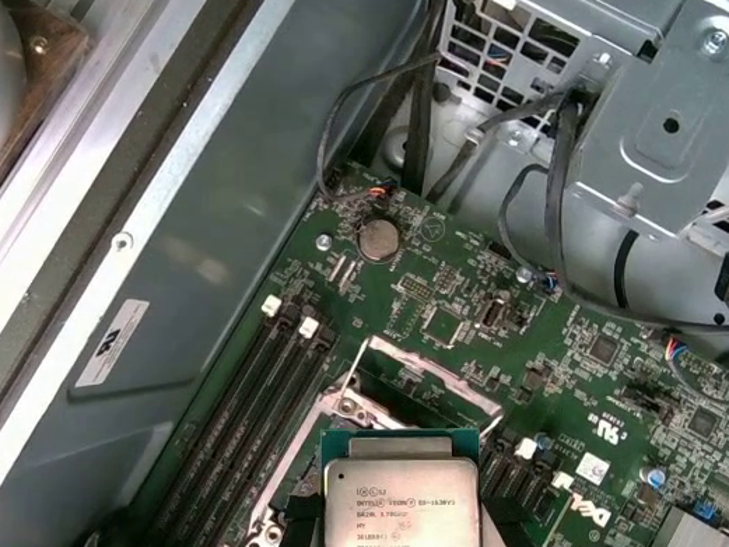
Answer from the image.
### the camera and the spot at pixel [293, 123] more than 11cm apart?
yes

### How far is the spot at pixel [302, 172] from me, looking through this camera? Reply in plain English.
The spot at pixel [302, 172] is at a depth of 25.5cm.

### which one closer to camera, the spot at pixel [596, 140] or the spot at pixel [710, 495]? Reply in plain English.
Comparing the spot at pixel [596, 140] and the spot at pixel [710, 495], the smaller distance from the camera belongs to the spot at pixel [596, 140].

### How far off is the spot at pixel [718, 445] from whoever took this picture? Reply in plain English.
The z-distance from the camera to the spot at pixel [718, 445] is 25.9cm.

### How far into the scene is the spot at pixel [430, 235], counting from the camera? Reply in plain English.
In camera coordinates, the spot at pixel [430, 235] has a depth of 27.9cm.

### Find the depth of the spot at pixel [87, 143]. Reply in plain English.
From where the picture was taken, the spot at pixel [87, 143] is about 31.3cm away.

